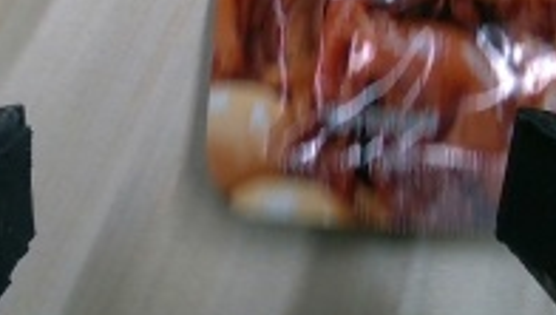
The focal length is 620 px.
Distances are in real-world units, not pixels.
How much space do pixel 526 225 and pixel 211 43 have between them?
0.262 feet

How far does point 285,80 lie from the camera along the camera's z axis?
13.3cm

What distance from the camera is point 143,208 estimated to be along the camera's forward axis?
0.128 metres

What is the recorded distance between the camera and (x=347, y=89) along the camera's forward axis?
0.438 feet

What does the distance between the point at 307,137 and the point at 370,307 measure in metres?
0.037

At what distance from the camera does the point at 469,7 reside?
14.3cm

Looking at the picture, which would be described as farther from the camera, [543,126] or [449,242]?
[449,242]

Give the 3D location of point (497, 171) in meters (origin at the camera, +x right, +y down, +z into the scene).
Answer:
(0.046, 0.003, 0.137)

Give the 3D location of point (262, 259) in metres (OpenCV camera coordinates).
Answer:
(-0.004, 0.021, 0.129)

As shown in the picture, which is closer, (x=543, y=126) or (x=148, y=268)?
(x=543, y=126)

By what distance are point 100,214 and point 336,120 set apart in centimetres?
5.3

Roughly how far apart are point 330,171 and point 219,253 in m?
0.028

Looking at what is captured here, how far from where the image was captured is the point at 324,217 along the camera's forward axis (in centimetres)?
13.2

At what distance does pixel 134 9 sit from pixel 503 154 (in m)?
0.089

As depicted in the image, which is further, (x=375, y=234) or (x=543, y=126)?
(x=375, y=234)

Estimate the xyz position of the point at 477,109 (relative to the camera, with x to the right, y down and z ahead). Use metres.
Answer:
(0.043, -0.011, 0.138)

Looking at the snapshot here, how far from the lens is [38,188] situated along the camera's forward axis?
126mm

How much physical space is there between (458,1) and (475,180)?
0.134 feet

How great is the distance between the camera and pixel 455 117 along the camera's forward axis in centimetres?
13.7

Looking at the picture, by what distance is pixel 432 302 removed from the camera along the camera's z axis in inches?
5.23

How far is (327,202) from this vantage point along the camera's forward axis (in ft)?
0.430
